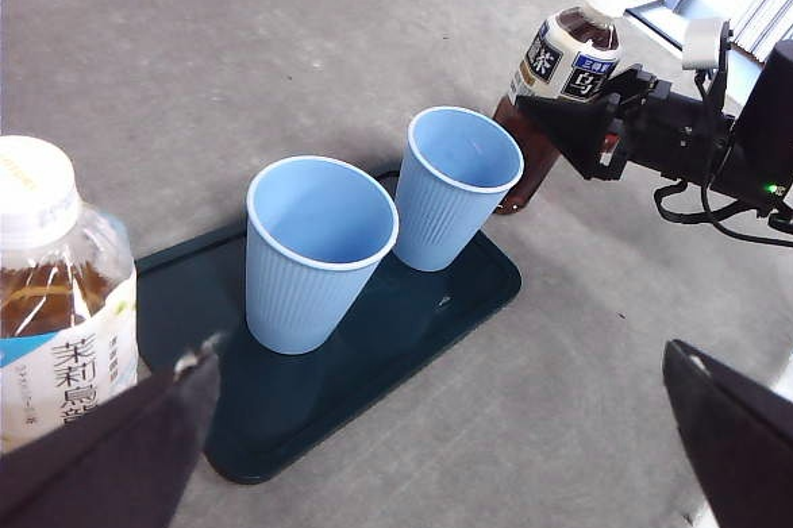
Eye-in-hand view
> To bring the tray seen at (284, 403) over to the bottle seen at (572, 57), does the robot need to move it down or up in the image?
up
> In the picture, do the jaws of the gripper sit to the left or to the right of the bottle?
left
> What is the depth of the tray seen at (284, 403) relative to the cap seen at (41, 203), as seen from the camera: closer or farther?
farther
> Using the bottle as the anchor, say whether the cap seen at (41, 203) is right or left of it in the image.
left
